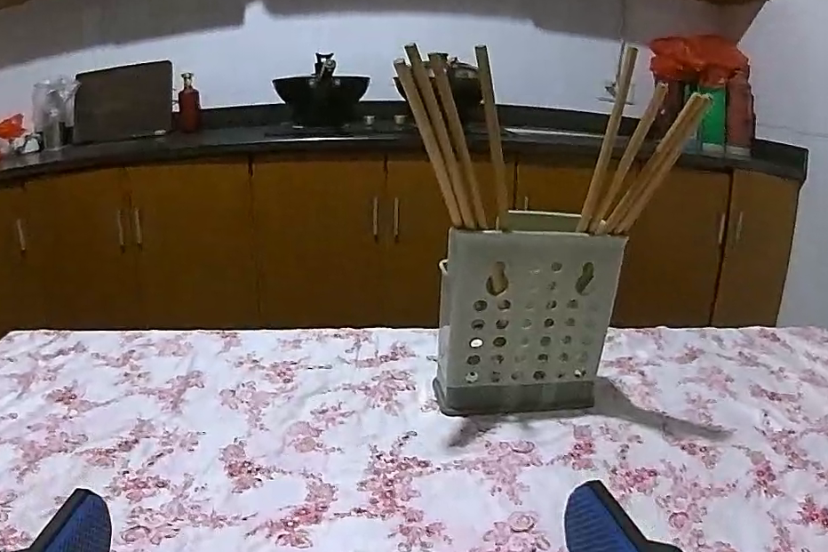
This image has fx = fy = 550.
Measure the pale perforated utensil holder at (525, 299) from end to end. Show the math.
True size ≈ 15.4 cm
Endpoints: (525, 410), (534, 212)
Apparent size = √((534 - 525)² + (410 - 212)²) = 198 px
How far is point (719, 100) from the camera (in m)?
1.615
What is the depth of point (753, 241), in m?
1.502
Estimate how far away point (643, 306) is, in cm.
161.3
